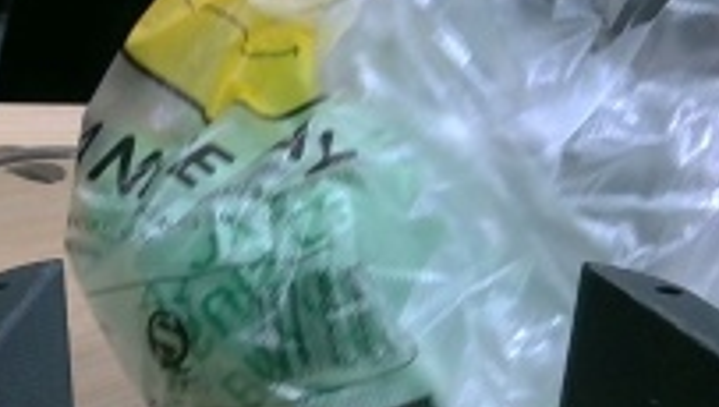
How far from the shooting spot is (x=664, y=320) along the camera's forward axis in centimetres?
8.6

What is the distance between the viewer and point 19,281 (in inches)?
3.38

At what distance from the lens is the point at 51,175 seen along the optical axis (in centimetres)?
19.9

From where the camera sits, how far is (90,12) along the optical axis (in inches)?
56.78

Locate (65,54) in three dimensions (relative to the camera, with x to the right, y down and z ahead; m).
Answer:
(-0.577, -0.293, 1.466)

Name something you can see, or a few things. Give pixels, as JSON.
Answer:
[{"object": "bag", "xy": [423, 207]}]

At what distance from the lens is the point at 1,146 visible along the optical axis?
508 mm

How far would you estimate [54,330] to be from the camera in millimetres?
89

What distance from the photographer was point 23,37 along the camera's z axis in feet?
4.705

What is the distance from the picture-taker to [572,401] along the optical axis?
0.101 m

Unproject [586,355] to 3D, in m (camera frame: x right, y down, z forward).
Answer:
(0.028, 0.019, 0.099)
